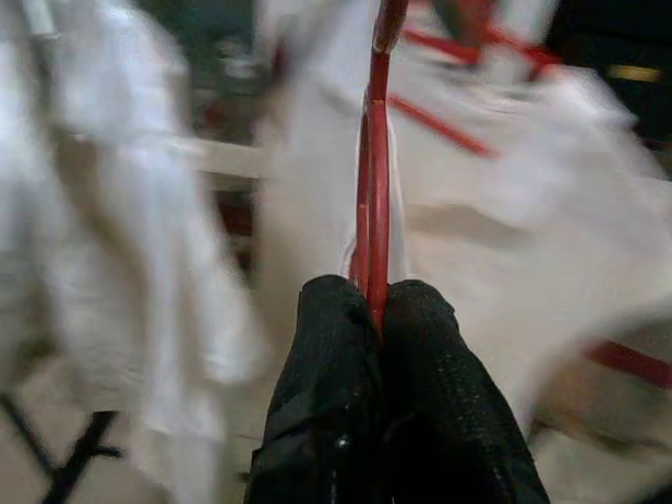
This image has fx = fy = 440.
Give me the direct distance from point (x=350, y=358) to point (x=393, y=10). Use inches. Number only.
3.0
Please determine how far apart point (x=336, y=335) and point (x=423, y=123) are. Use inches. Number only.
9.1
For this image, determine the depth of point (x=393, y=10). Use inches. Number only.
3.8
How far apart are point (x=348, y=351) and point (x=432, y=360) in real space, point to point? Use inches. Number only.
0.5
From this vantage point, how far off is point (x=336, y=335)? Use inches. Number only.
2.7
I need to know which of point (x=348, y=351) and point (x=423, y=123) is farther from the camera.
point (x=423, y=123)
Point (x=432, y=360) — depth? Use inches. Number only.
2.5
